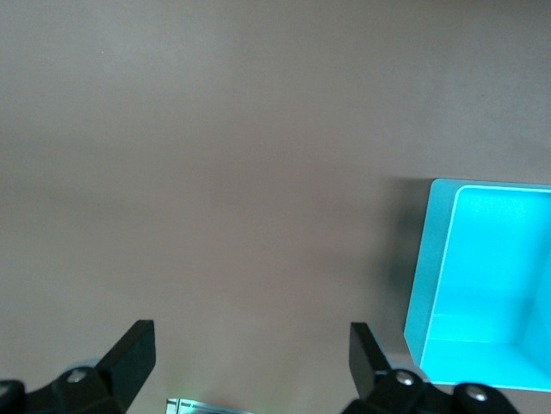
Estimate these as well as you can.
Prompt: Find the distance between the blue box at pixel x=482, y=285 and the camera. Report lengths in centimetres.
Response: 58.4

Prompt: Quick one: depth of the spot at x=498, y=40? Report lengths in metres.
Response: 0.479

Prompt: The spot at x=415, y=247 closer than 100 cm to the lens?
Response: Yes

